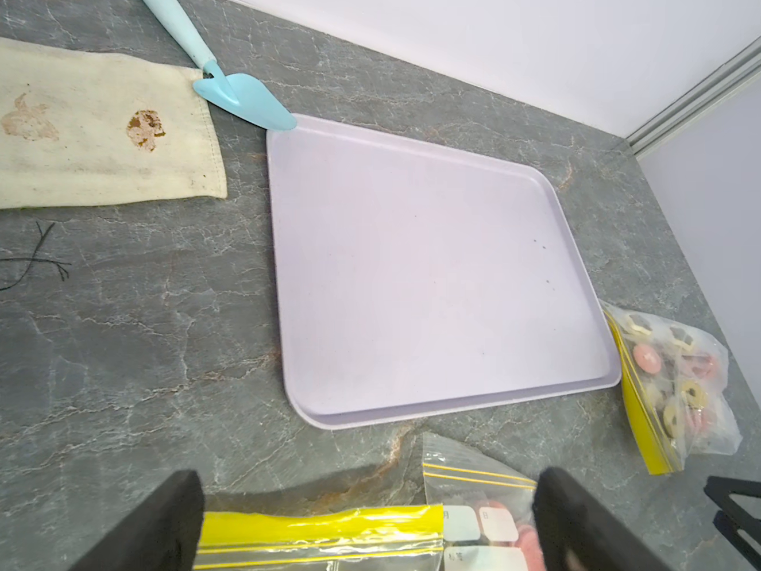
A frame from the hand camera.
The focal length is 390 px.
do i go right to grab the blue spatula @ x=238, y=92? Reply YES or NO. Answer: NO.
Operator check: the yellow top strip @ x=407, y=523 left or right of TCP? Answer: Right.
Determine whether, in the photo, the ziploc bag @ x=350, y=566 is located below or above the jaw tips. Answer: Below.
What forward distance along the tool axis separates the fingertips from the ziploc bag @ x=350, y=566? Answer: Approximately 6.7 centimeters.
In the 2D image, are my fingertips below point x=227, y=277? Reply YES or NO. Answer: YES.
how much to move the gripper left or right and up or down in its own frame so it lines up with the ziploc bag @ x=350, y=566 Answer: Left: 0.6 centimeters, down: 15.6 centimeters.
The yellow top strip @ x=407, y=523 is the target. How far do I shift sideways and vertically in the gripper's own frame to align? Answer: Right: 2.9 centimeters, down: 14.9 centimeters.
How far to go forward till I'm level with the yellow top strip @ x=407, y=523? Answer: Approximately 8.6 centimeters.
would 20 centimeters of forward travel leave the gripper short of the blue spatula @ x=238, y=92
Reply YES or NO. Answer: YES.
